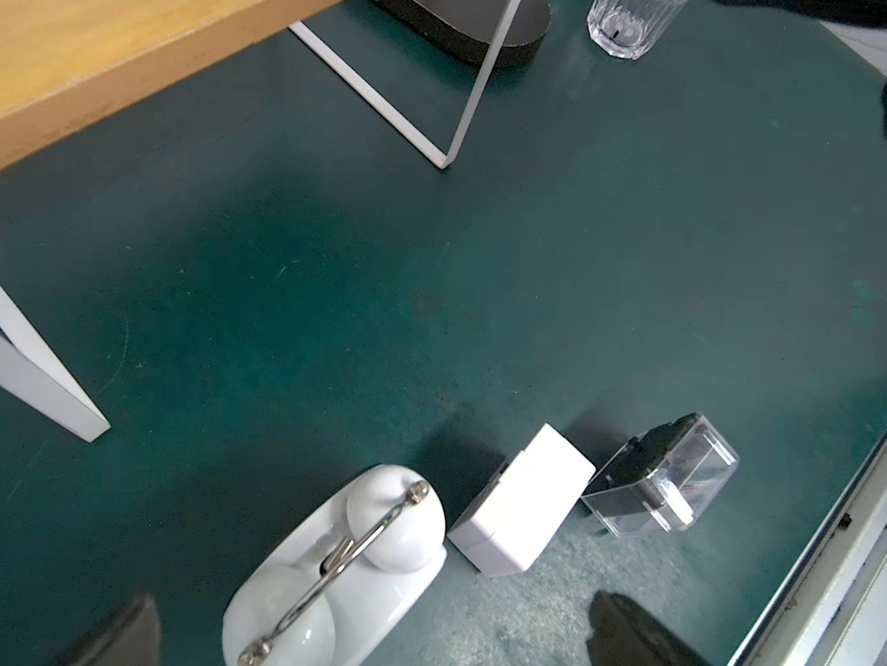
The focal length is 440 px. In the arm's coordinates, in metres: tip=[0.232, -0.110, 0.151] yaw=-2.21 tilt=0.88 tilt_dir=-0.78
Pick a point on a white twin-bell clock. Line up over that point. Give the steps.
White twin-bell clock: at (336, 587)
Going straight down, the gripper lands at: (354, 602)
Offset right in the image ≈ -0.006 m
Offset up in the image ≈ 0.004 m
Image right, in the arm's axes = (cos(yaw), sin(yaw)) = (cos(-2.21), sin(-2.21)) = (-0.597, -0.803)
Image up, in the arm's axes = (-sin(yaw), cos(yaw)) = (0.803, -0.597)
Move = offset right × image right + offset up × image up = -0.006 × (-0.597, -0.803) + 0.004 × (0.803, -0.597) = (0.007, 0.002) m
Target = tip + move = (0.232, -0.110) + (0.007, 0.002) = (0.239, -0.108) m
Length of the move = √(0.007² + 0.002²) = 0.007 m
Lined up already (within 0.02 m)? 0.007 < 0.02, so yes
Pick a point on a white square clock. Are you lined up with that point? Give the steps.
White square clock: at (522, 511)
Going straight down, the gripper lands at: (354, 602)
Offset right in the image ≈ 0.078 m
Offset up in the image ≈ 0.031 m
Image right, in the arm's axes = (cos(yaw), sin(yaw)) = (cos(-2.21), sin(-2.21)) = (-0.597, -0.803)
Image up, in the arm's axes = (-sin(yaw), cos(yaw)) = (0.803, -0.597)
Move = offset right × image right + offset up × image up = 0.078 × (-0.597, -0.803) + 0.031 × (0.803, -0.597) = (-0.022, -0.081) m
Target = tip + move = (0.232, -0.110) + (-0.022, -0.081) = (0.210, -0.191) m
Length of the move = √((-0.022)² + (-0.081)²) = 0.084 m
Lined up (within 0.02 m)? 0.084 ≥ 0.02, so no
